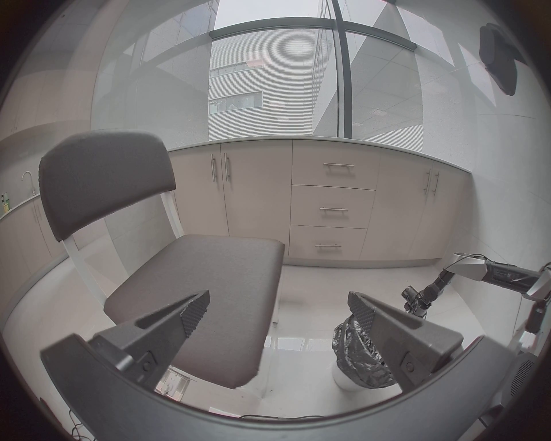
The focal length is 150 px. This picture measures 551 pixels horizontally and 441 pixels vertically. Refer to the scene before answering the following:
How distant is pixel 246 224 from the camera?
2.797 ft

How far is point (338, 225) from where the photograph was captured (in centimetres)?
78.3

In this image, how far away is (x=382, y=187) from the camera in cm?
66.2

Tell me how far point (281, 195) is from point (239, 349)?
0.677 metres

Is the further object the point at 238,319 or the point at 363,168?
the point at 363,168

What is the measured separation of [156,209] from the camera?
740 millimetres

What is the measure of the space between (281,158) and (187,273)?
617mm

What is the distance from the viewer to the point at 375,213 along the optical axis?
721 millimetres

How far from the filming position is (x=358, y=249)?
0.821 m

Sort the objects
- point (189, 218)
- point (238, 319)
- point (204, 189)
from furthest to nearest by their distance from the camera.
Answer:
1. point (189, 218)
2. point (204, 189)
3. point (238, 319)

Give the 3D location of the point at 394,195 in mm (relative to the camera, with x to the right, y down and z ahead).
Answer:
(642, -137, 666)

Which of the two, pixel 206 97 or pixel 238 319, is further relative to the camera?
pixel 206 97

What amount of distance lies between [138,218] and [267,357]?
90.9 centimetres

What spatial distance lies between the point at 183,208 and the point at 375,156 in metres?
1.139

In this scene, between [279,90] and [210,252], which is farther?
[279,90]

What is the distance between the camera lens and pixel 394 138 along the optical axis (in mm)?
906

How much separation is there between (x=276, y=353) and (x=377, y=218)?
82.6 cm

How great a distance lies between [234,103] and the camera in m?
1.021

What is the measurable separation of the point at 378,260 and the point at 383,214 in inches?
13.11

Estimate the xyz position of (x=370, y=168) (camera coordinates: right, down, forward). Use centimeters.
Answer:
(47.0, -26.3, 63.8)

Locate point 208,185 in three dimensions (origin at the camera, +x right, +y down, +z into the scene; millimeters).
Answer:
(-373, -201, 777)

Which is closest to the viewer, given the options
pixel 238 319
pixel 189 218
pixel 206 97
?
pixel 238 319

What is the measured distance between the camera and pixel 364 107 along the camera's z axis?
0.856m
